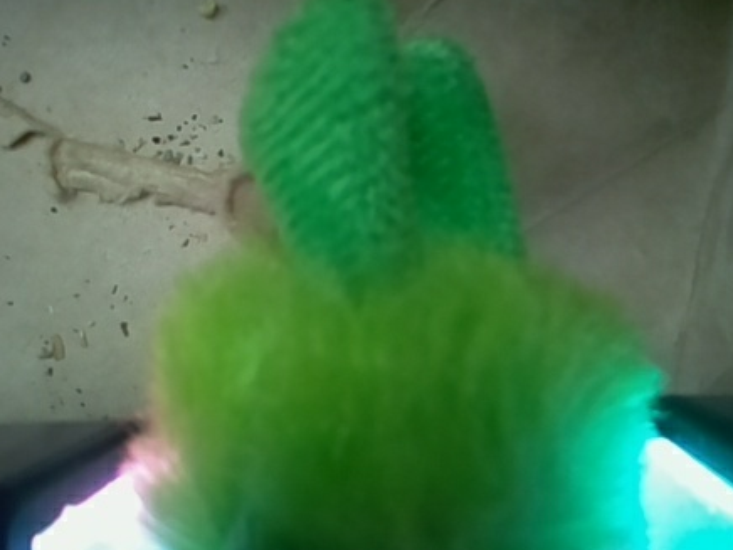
How far would I have to move to get from point (x=259, y=69) to point (x=174, y=204) in a straight line, in cm?

1.9 centimeters

Can you tell how far point (x=88, y=389) is from the camera, in cm?

6.2 centimeters

Can you tell how far point (x=639, y=283) is from the camera, in cm?

6.8 centimeters

How far from the camera would you say point (x=174, y=204) is, in cm?

6.3 centimeters

Tell me the distance from the viewpoint to point (x=174, y=256). Report lengths in cm.

6.3 centimeters

In this image, is point (x=728, y=61) over 3 centimeters away from the camera? True or false?

true

depth of point (x=720, y=359)
Report lengths in cm.

6.7 centimeters

Please compute the straight-line distance between point (x=174, y=256) and point (x=639, y=283). Report lengths in cm.

5.6 centimeters

